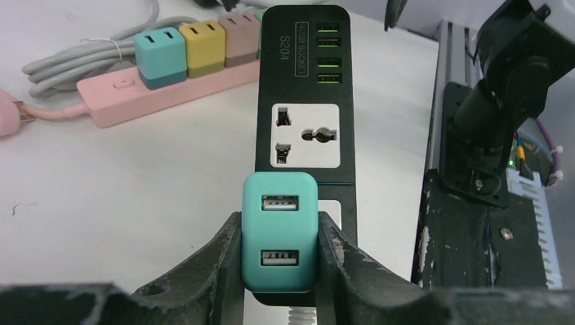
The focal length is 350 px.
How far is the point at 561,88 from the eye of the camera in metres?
0.54

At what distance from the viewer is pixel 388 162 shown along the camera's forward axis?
0.37 metres

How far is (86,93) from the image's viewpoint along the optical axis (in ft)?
1.04

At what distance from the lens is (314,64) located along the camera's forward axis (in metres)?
0.18

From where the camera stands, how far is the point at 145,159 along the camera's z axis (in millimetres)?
316

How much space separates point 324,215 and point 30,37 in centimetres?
43.3

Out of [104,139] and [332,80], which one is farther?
[104,139]

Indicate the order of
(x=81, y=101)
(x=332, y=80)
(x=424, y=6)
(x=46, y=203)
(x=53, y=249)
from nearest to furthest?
1. (x=332, y=80)
2. (x=53, y=249)
3. (x=46, y=203)
4. (x=81, y=101)
5. (x=424, y=6)

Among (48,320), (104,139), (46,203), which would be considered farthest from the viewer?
(104,139)

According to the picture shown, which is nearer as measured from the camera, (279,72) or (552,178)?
(279,72)

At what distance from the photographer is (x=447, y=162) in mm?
373

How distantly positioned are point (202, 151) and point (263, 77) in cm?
17.0

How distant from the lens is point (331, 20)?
0.632 ft

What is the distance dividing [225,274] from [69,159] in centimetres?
28.0

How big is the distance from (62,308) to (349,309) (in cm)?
4.7

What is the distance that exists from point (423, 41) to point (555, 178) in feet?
0.93

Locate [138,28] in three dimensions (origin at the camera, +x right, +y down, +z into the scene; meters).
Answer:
(-0.159, -0.143, 0.380)

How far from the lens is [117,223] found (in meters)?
0.27

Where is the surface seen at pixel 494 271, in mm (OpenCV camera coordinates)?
(180, 95, 301)

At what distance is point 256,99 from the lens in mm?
397

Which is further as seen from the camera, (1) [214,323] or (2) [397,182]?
(2) [397,182]

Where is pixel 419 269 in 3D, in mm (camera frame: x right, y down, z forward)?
(111, 90, 293)

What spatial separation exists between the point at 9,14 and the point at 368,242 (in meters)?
0.48
